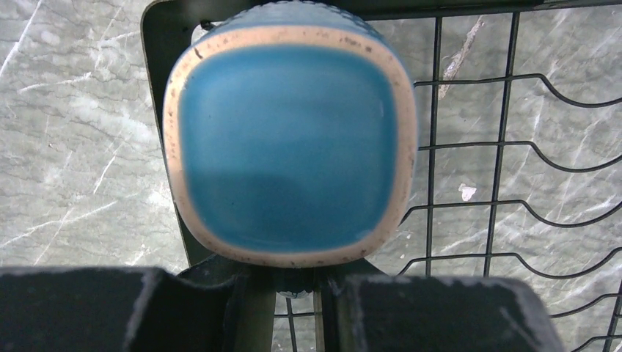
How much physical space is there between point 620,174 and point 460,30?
14.4cm

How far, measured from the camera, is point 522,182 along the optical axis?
206 millimetres

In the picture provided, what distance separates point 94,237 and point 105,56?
0.123 metres

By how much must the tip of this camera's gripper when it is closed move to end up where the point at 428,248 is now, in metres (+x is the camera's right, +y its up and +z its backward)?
(0.082, -0.027, -0.052)

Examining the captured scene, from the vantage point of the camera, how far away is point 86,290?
0.109 feet

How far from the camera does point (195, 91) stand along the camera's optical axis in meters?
0.063

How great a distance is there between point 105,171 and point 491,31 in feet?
0.818

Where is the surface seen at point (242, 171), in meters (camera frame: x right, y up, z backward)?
(-0.014, 0.001, -0.067)

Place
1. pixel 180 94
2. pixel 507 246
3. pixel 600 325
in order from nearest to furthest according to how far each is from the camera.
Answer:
1. pixel 180 94
2. pixel 507 246
3. pixel 600 325

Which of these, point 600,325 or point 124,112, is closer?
point 124,112

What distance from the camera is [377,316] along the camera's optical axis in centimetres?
3.2

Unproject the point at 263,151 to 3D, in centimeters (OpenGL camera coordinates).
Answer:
(-1.0, 0.5, -6.6)

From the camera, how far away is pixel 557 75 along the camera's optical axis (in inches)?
7.28

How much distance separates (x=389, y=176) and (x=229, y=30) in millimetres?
43

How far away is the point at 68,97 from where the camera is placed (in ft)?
0.618

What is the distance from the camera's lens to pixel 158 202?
0.689ft

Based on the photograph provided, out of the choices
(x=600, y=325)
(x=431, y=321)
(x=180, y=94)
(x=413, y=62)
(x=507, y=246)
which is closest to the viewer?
(x=431, y=321)

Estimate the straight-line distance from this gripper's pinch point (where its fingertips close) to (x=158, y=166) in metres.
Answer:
0.108

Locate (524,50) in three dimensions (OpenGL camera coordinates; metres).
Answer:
(0.124, 0.074, -0.181)

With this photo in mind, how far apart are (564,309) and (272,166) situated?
0.282m

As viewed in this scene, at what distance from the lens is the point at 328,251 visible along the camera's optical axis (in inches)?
2.88

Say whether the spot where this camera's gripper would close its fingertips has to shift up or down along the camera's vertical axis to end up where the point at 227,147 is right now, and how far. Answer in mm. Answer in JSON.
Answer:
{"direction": "up", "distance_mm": 24}

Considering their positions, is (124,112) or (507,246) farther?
(507,246)

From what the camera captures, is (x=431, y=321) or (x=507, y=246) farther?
(x=507, y=246)

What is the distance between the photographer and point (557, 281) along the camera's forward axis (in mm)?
230

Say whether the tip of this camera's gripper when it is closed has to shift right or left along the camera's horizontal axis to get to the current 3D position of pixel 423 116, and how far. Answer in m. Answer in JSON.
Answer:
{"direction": "right", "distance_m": 0.070}
